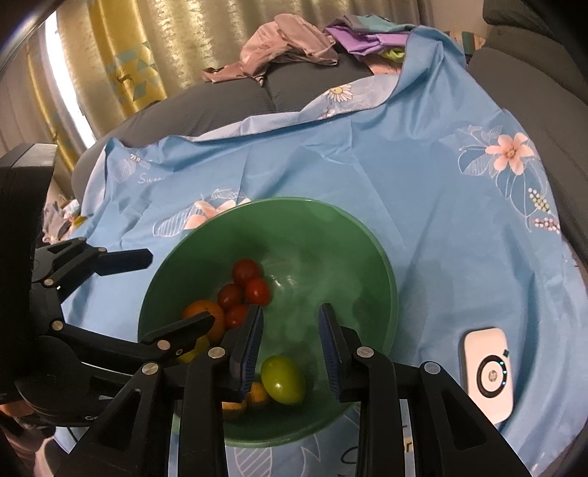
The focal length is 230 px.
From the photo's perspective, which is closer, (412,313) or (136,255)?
(136,255)

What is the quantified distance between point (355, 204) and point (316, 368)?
0.711ft

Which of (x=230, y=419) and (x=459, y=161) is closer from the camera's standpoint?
(x=230, y=419)

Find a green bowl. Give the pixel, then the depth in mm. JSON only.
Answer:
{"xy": [294, 206], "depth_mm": 206}

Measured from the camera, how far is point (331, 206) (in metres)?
0.185

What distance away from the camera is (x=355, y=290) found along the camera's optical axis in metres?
0.194

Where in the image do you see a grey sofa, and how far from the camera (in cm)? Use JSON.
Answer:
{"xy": [221, 106], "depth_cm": 47.1}

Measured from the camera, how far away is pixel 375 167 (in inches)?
13.85

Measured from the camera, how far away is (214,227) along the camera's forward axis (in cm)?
21.8

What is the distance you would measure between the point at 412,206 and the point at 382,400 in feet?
0.949

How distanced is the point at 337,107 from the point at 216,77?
1.101 ft

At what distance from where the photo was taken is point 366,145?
1.302 feet

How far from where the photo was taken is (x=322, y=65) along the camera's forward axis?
0.421 m

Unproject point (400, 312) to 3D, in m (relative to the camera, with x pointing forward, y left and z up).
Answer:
(0.195, -0.104, -0.059)

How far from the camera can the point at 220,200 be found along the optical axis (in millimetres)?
343

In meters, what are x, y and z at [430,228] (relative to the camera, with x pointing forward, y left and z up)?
(0.251, -0.176, 0.030)

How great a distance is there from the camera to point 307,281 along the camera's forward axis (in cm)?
22.6

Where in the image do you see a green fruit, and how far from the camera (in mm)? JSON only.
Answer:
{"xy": [283, 380], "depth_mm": 149}

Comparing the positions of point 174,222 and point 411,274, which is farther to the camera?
point 174,222

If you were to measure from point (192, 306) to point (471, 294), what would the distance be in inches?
11.50
